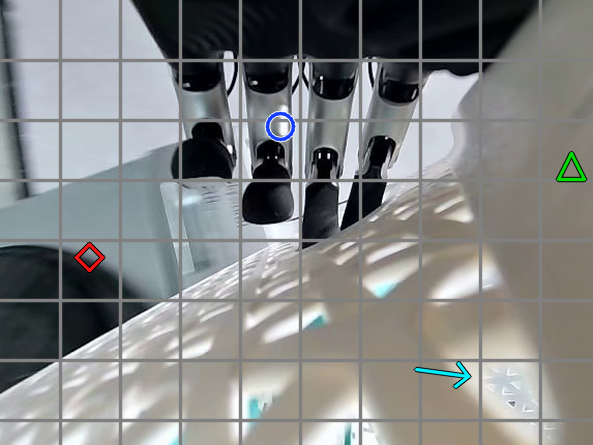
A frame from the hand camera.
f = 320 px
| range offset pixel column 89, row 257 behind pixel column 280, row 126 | 251 millimeters. |
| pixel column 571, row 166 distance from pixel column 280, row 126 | 98 millimeters. |
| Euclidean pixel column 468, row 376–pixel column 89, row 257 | 414 millimeters. |
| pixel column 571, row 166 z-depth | 79 millimeters. |
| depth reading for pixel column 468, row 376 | 87 millimeters. |
